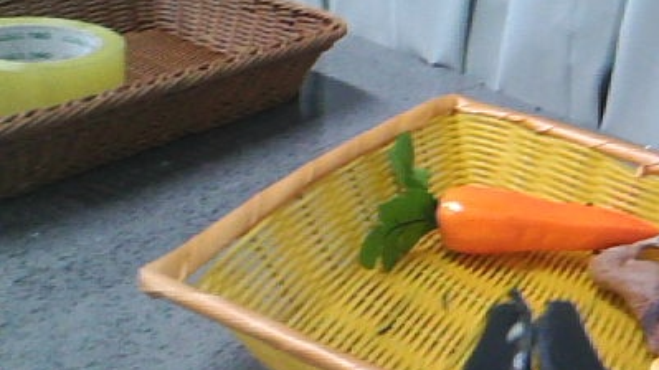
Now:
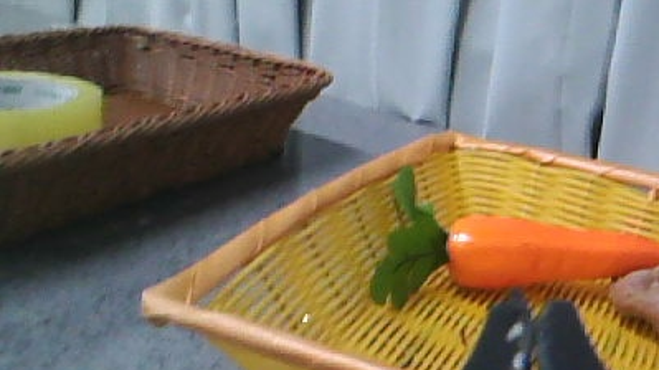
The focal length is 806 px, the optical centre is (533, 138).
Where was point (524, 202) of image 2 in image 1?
[519, 168]
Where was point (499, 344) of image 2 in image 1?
on the gripper
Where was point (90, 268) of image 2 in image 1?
[110, 215]
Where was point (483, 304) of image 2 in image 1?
[468, 268]
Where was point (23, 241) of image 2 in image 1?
[51, 185]
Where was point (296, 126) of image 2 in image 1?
[314, 69]
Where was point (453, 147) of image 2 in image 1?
[454, 111]
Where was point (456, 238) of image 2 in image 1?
[447, 207]
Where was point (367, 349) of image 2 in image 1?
[353, 310]
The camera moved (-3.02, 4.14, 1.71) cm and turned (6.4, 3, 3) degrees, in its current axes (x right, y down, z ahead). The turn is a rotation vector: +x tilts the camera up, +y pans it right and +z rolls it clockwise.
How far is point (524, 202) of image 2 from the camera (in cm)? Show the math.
Match in image 1: (519, 168)
Lens distortion: small
Without the rotation = (519, 168) rotated by (-6.4, -3, -3) degrees = (480, 261)
Disparity in y = 261 - 202 = 59 px
Pixels from centre = 261 - 138 = 123 px
Depth = (focal length * move down - pixels from centre * move ahead) / disparity = (806 * 4.14 - 123 * 1.71) / 59 = (3336.84 - 210.33) / 59 = 3126.51 / 59 = 53.0 cm
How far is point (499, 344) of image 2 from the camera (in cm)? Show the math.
Match in image 1: it moves with the camera, so can't triangulate
Depth by eye ~ 9.7 cm
